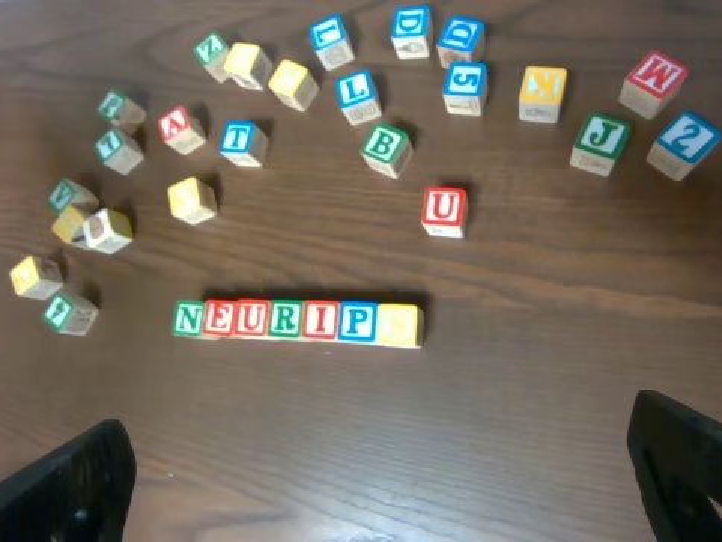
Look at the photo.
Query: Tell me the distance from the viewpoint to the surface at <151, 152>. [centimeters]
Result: 51.2 centimeters.
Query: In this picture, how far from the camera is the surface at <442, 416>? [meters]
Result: 0.366 meters.
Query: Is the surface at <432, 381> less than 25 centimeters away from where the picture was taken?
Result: No.
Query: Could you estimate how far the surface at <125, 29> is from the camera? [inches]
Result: 22.3 inches.
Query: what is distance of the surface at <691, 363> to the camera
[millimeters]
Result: 325 millimeters.
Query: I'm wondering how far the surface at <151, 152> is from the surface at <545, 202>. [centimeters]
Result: 39.4 centimeters.
